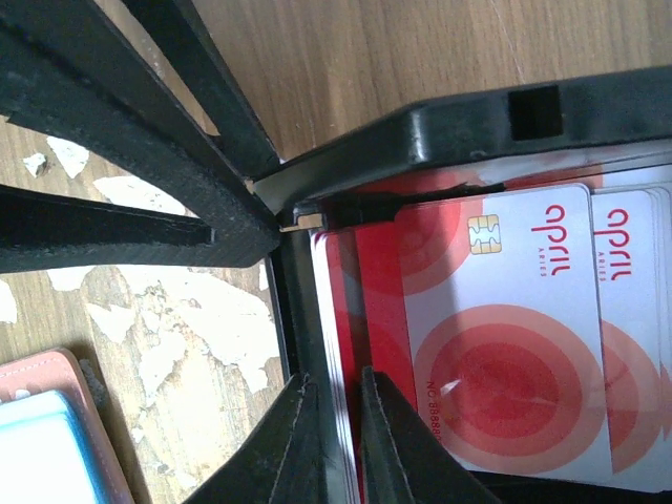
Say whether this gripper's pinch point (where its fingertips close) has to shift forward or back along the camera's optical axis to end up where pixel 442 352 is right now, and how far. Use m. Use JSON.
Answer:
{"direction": "forward", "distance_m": 0.033}

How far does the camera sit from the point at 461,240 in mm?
121

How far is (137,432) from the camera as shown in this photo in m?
0.154

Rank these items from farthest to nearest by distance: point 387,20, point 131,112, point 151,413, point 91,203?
point 151,413 > point 387,20 > point 91,203 > point 131,112

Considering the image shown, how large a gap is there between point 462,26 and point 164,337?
5.80 inches

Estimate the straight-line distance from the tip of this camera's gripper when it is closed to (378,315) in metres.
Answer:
0.024

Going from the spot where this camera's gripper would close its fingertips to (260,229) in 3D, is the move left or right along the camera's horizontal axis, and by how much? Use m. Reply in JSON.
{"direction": "left", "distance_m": 0.018}

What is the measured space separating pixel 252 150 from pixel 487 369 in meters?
0.095

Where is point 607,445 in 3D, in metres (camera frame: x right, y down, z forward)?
(0.078, 0.056, 0.118)

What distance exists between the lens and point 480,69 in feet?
0.427

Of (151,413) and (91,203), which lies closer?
(91,203)

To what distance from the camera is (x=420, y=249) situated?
12.5cm

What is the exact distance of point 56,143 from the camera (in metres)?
0.148

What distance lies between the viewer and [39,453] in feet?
0.477

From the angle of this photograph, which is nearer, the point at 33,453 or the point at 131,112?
the point at 131,112

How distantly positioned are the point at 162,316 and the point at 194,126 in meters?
0.096

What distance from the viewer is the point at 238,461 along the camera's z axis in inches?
2.28

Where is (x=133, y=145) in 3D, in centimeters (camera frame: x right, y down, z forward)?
(-3.1, -1.7, 6.3)

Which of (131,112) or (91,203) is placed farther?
(91,203)

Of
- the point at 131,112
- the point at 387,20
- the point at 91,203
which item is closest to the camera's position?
the point at 131,112

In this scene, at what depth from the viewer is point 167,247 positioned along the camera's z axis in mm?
89

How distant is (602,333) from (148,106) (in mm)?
125

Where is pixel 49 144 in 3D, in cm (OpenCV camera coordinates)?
(-10.5, -4.0, 14.9)

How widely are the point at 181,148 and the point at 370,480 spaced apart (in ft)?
0.248

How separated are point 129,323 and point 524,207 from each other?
0.459 feet

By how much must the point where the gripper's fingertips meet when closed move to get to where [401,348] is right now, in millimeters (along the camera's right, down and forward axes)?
(19, -4, 29)

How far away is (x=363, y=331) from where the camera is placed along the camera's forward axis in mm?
100
